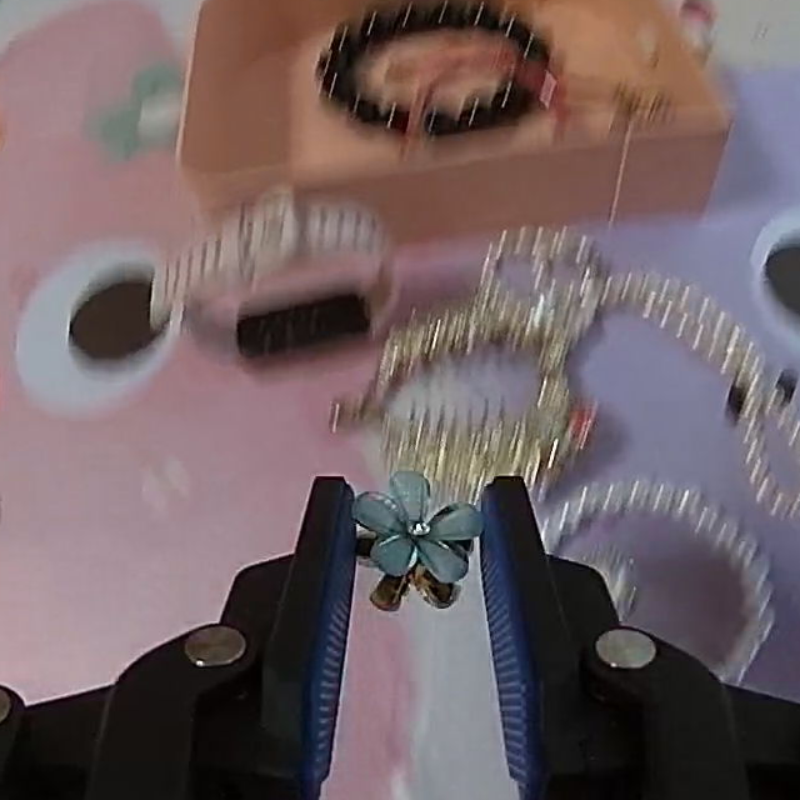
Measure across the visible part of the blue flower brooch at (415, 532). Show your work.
Physical span ~ 2.1 cm
Edges: (413, 473), (419, 594)
Apparent span = sqrt((419 - 413)**2 + (594 - 473)**2) = 121 px
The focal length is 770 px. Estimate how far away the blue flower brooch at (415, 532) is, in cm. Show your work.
Distance = focal length * physical span / apparent span = 770 * 2.1 / 121 = 13.4 cm
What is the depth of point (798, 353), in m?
0.230
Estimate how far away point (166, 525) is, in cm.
22.2
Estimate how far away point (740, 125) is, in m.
0.284
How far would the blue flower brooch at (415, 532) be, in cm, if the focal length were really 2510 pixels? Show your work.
Distance = focal length * physical span / apparent span = 2510 * 2.1 / 121 = 43.6 cm
